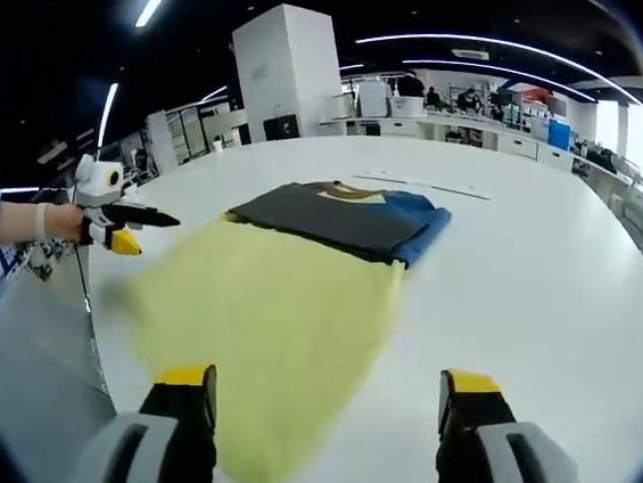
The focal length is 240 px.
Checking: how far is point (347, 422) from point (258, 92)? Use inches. ~131.0 in.
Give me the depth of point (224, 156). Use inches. ~45.6 in.
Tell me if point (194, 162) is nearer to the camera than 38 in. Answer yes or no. No.
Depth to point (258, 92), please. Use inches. ~102.7 in.
